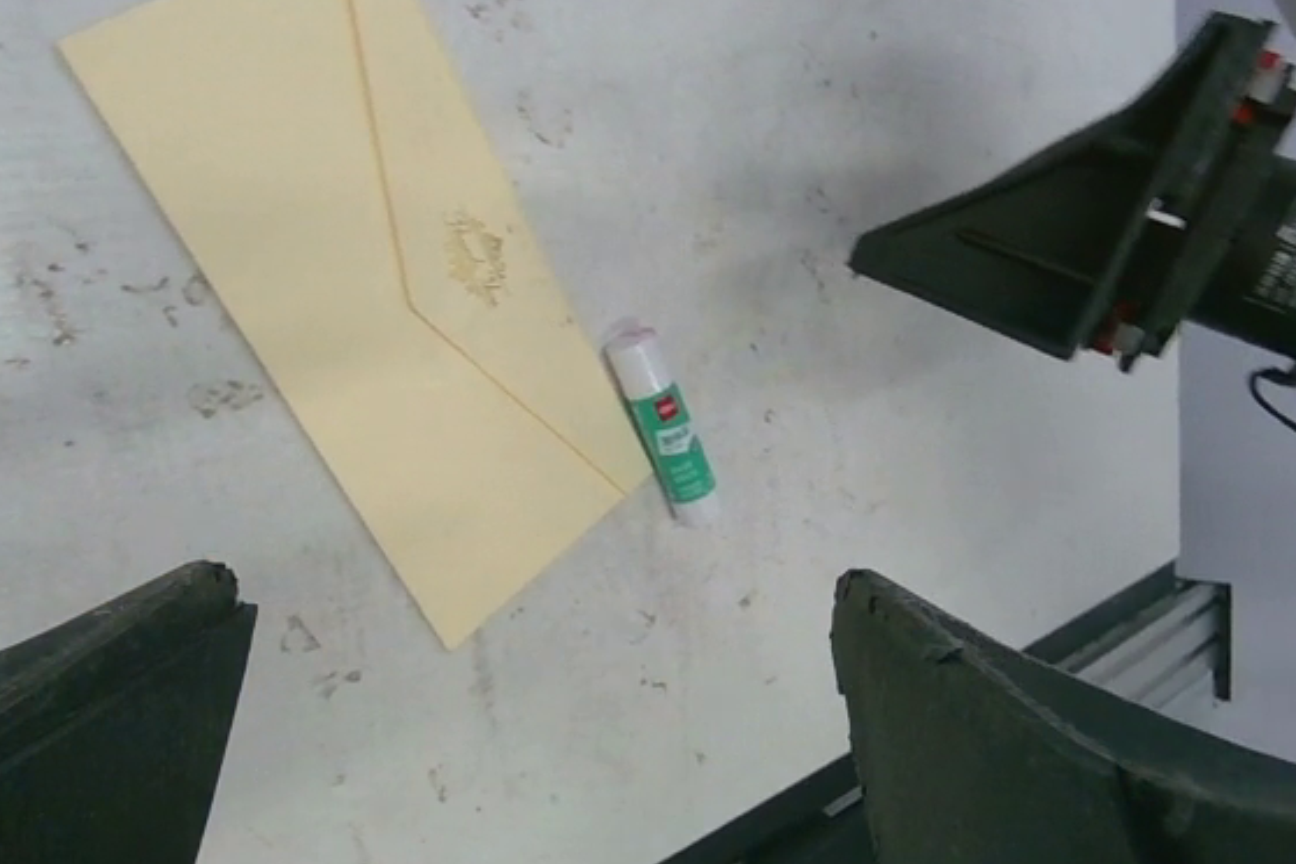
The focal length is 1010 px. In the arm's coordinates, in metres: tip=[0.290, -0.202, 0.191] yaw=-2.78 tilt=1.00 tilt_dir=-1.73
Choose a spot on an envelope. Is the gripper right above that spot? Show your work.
Envelope: pixel (275, 91)
Where the gripper would land: (179, 497)
Offset right in the picture ≈ 0.029 m
Offset up in the picture ≈ 0.121 m
Picture right, in the arm's axes = (cos(yaw), sin(yaw)) = (cos(-2.78), sin(-2.78)) = (-0.935, -0.354)
Picture up, in the arm's axes = (-sin(yaw), cos(yaw)) = (0.354, -0.935)
Move = offset right * picture right + offset up * picture up = 0.029 * (-0.935, -0.354) + 0.121 * (0.354, -0.935) = (0.016, -0.123) m
New position = tip + move = (0.290, -0.202) + (0.016, -0.123) = (0.306, -0.325) m
Length of the move = sqrt(0.016^2 + (-0.123)^2) = 0.124 m
Lined up (within 0.02 m)? 0.124 >= 0.02, so no
